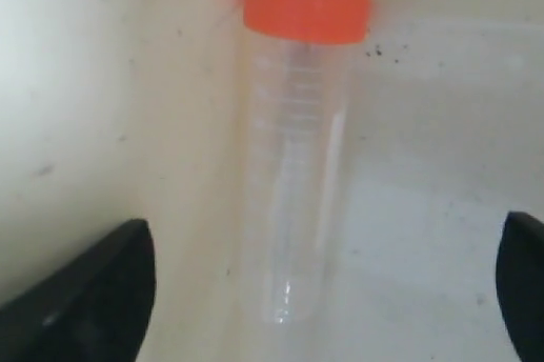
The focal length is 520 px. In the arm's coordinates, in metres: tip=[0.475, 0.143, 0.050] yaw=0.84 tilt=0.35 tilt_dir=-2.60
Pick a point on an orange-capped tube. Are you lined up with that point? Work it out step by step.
Orange-capped tube: pixel (303, 25)
Spot straight below the gripper: (369, 186)
Gap right in the picture ≈ -0.013 m
Gap up in the picture ≈ 0.050 m
Picture right, in the arm's axes = (cos(yaw), sin(yaw)) = (cos(0.84), sin(0.84)) = (0.667, 0.745)
Picture up, in the arm's axes = (-sin(yaw), cos(yaw)) = (-0.745, 0.667)
Move = gap right × picture right + gap up × picture up = -0.013 × (0.667, 0.745) + 0.050 × (-0.745, 0.667) = (-0.046, 0.024) m
Target = tip + move = (0.475, 0.143) + (-0.046, 0.024) = (0.429, 0.167) m
Length of the move = √((-0.046)² + 0.024²) = 0.052 m
Lined up (within 0.02 m)? 0.052 ≥ 0.02, so no
